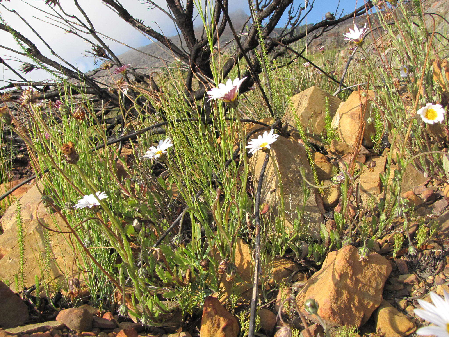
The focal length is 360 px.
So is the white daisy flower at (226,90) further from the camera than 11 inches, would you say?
Yes

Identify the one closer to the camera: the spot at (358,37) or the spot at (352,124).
The spot at (358,37)

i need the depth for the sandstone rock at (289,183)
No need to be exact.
24 inches

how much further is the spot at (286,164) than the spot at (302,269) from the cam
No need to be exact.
4 inches

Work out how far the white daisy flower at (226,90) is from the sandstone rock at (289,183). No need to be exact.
10 inches

